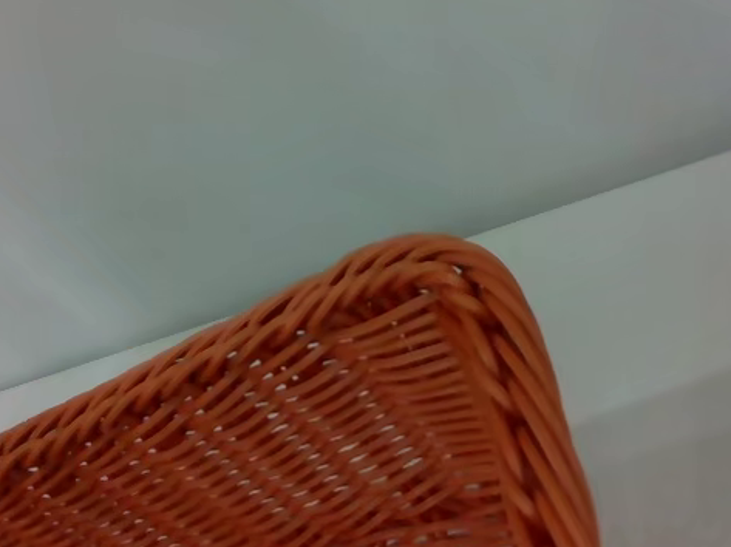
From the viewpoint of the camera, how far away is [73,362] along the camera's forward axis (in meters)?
0.71

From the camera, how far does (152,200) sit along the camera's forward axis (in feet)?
1.82

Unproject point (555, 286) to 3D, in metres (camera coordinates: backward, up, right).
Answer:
(-0.446, -0.006, 0.090)

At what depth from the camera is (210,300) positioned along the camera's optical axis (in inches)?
24.51

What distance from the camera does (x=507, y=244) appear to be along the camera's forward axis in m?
0.49

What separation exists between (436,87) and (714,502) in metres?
0.23

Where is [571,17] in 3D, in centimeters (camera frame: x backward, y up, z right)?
(-41.7, 11.2, 9.0)

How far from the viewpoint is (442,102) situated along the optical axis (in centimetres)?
46.4

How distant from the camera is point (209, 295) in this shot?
620 millimetres

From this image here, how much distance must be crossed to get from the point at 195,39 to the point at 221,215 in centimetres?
12.5

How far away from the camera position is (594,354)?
402mm

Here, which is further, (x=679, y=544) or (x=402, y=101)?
(x=402, y=101)

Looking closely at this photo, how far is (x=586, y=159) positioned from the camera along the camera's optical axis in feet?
1.57

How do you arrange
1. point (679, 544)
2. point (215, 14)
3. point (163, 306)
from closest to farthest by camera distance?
point (679, 544), point (215, 14), point (163, 306)

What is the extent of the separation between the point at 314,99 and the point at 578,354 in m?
0.18

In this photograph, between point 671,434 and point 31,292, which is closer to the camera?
point 671,434

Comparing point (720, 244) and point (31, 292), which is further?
point (31, 292)

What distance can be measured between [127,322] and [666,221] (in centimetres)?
38.4

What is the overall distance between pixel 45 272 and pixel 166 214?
11.9cm

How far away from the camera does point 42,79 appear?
1.621ft

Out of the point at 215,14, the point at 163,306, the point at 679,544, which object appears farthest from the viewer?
the point at 163,306

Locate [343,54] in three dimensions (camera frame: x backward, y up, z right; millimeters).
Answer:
(-452, 105, -10)

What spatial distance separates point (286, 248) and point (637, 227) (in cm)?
21.8
